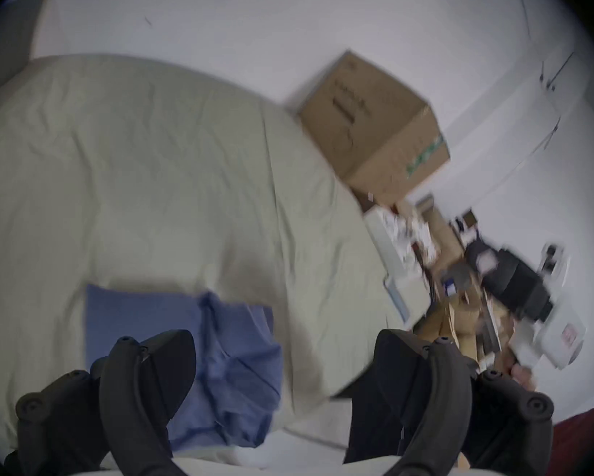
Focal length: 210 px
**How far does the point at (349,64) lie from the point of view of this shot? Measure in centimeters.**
81.1 centimeters

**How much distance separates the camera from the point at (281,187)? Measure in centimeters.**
51.4 centimeters

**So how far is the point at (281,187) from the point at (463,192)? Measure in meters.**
2.899 meters

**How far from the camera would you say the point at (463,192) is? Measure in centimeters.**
219.2 centimeters

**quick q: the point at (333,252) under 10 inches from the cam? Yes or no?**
no

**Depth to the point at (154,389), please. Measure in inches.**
1.8 inches

